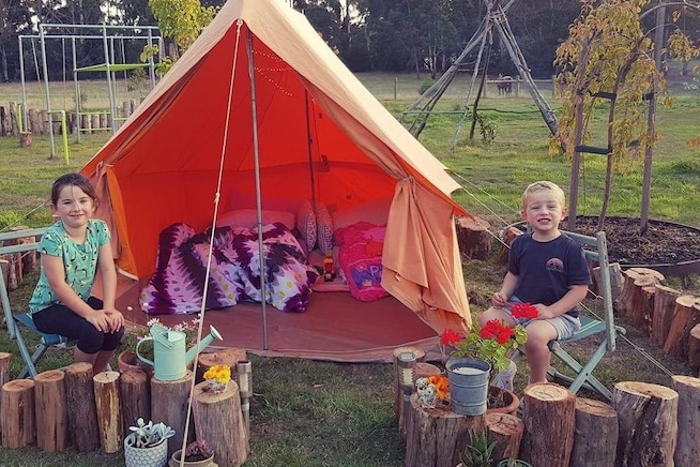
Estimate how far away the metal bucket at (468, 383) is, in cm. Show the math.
Edges: (468, 357), (468, 416)
True span ≈ 20.3 cm
Apparent span = 416 − 357 = 59 px
Focal length ≈ 680 px
Depth = focal length × true span ÷ apparent span = 680 × 20.3 ÷ 59 = 234.0 cm
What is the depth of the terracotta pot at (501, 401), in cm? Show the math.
Edges: (488, 402), (520, 402)
True span ≈ 11.8 cm
Apparent span = 520 − 488 = 32 px
Depth = focal length × true span ÷ apparent span = 680 × 11.8 ÷ 32 = 250.8 cm
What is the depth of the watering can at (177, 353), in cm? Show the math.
Edges: (139, 340), (222, 339)
True span ≈ 31.2 cm
Apparent span = √((222 − 139)² + (340 − 339)²) = 83 px
Depth = focal length × true span ÷ apparent span = 680 × 31.2 ÷ 83 = 255.6 cm
